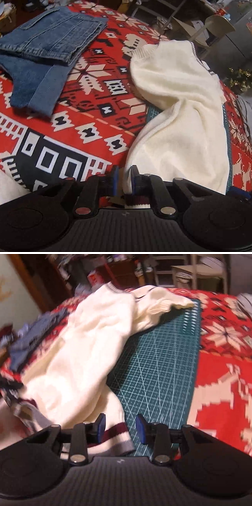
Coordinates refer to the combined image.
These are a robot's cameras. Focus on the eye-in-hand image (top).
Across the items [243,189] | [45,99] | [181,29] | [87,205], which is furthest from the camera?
[181,29]

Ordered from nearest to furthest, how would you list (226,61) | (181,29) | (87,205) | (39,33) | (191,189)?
(87,205)
(191,189)
(39,33)
(181,29)
(226,61)

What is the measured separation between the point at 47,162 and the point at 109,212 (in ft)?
0.436

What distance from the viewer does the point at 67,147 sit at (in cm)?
17.7

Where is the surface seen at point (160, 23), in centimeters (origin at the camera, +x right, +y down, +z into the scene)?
(38.9, -120.0, 133.4)

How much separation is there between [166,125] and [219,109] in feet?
0.646

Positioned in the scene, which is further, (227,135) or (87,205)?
(227,135)

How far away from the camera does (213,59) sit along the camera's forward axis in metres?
1.388

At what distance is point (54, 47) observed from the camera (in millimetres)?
191

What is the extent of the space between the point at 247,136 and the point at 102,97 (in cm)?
61.1

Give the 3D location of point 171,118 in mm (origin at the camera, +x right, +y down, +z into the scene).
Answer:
(63, -10, 195)

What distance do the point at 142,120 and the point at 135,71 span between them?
4.06 inches

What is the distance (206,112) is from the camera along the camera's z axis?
0.269 metres

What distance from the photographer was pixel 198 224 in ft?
0.149

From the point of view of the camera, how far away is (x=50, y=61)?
0.625 feet

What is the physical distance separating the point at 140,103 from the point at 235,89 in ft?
5.479

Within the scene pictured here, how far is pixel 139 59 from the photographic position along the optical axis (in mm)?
286

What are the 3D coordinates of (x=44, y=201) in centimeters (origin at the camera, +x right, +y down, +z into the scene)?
(-4.4, 4.0, 6.0)

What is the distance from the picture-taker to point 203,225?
44 millimetres

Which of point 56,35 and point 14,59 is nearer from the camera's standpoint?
point 14,59

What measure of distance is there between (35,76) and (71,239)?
20.8cm

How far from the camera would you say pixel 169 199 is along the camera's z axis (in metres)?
0.069

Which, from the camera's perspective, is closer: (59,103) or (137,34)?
(59,103)
